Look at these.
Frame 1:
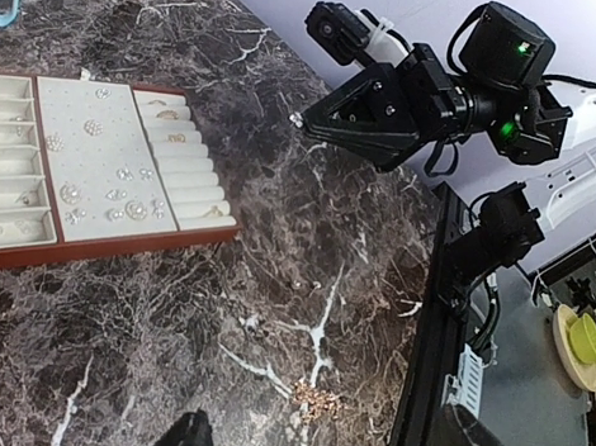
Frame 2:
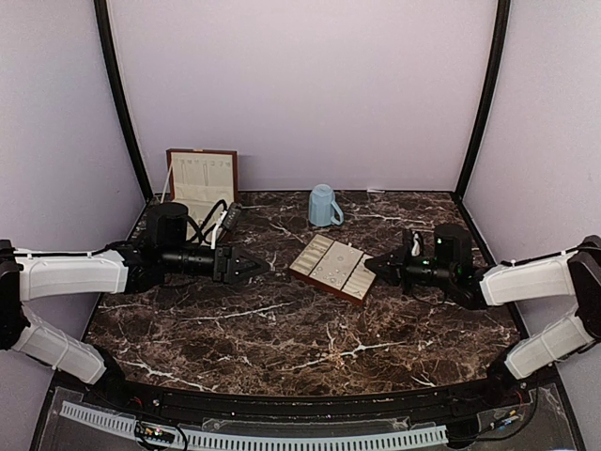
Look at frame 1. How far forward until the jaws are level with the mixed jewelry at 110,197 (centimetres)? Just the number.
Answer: 19.6
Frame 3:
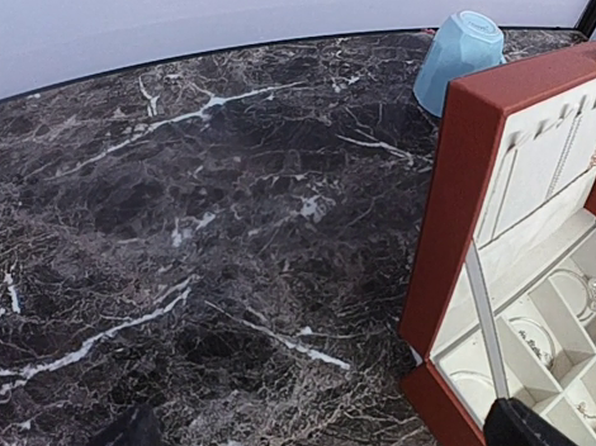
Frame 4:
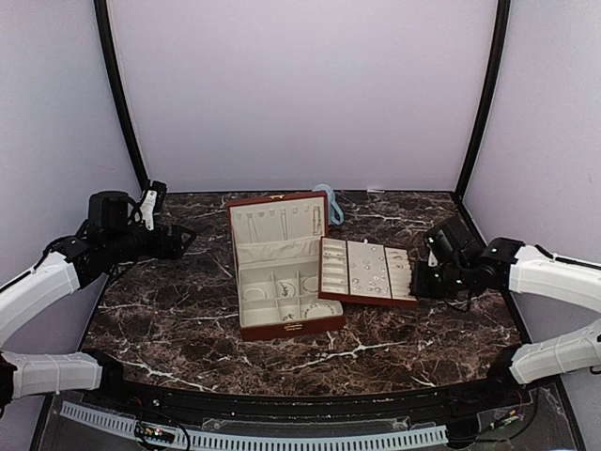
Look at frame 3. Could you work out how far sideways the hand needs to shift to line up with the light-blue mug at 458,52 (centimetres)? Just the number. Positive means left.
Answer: -14.3
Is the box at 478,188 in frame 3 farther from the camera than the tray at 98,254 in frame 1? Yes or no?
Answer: No.
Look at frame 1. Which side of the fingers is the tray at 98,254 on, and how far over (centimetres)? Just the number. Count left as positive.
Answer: 15.2
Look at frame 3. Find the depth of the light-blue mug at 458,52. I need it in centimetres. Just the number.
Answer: 41.5
